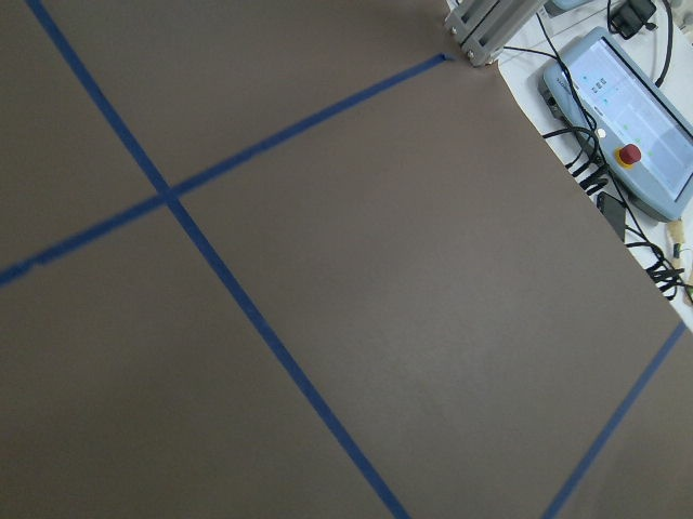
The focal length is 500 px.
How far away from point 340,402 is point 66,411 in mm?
187

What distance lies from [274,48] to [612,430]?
487mm

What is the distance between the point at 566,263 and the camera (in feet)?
1.729

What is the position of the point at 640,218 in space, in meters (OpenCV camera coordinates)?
(0.444, -0.059, 0.759)

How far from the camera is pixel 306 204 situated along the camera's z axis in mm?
433

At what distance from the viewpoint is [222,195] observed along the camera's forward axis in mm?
406

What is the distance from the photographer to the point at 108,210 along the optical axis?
1.208 feet

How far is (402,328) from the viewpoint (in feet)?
1.407

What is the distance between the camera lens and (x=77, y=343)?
33.3cm

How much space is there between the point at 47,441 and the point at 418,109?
427mm

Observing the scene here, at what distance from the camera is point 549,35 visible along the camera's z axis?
825mm

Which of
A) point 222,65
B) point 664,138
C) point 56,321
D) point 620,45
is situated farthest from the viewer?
point 620,45

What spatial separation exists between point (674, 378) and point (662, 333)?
0.049 metres

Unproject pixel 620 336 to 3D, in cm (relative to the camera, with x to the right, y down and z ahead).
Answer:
(28.5, 8.3, 52.3)

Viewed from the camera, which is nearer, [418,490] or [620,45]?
[418,490]

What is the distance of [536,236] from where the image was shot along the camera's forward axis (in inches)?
20.61

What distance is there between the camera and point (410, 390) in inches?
16.25

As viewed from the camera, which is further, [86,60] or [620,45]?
[620,45]

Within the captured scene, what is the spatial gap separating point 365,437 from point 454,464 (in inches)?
3.18

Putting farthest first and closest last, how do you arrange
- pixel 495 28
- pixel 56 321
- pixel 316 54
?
pixel 495 28 → pixel 316 54 → pixel 56 321

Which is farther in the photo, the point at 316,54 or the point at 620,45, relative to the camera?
the point at 620,45

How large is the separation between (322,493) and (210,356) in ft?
0.418

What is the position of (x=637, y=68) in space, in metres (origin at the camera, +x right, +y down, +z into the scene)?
(0.489, -0.321, 0.844)
